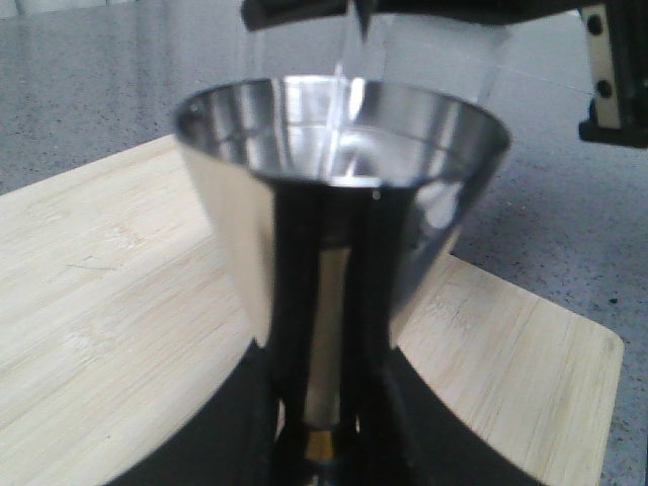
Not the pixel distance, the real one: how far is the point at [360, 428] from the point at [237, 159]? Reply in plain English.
Roughly 7.6 centimetres in a straight line.
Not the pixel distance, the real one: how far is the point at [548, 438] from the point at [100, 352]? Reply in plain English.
Roughly 16.7 centimetres in a straight line.
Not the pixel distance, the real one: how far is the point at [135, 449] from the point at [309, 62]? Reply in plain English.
Roughly 47.0 centimetres in a straight line.
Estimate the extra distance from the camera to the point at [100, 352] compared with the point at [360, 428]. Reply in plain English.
I'd say 11.0 centimetres.
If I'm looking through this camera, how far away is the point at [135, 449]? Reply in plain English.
Maybe 15.8 centimetres.
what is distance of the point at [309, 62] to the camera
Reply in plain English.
55.5 centimetres from the camera.
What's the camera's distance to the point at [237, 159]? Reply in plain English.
Around 12.9 centimetres.
